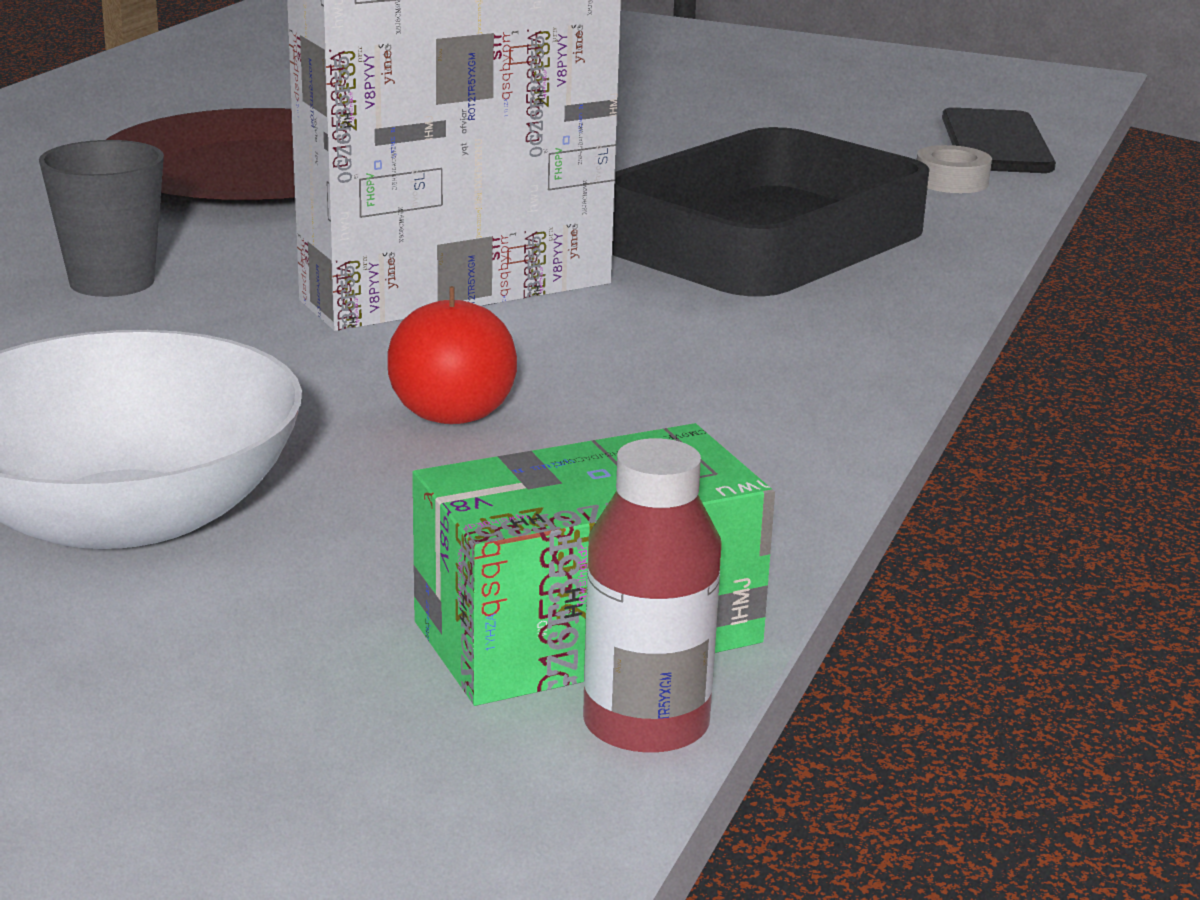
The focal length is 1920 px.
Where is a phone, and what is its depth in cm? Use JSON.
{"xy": [1000, 138], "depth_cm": 143.8}
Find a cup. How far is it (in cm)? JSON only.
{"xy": [105, 213], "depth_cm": 108.5}
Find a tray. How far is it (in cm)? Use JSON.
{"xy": [766, 195], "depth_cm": 131.3}
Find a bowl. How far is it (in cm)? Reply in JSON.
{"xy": [136, 431], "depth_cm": 91.9}
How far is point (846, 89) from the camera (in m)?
1.584
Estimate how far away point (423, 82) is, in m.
1.042
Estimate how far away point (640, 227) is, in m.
1.180
